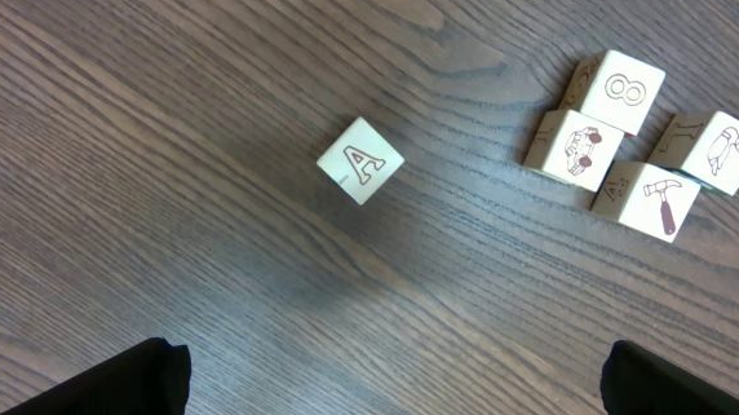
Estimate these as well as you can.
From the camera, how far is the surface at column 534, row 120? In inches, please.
8.6 in

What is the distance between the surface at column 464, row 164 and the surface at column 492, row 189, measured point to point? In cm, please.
2.1 cm

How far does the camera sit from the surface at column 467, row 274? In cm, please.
23.3 cm

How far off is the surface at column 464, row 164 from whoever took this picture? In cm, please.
22.3 cm

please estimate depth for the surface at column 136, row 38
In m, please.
0.217 m

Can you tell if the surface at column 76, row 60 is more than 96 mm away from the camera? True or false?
True

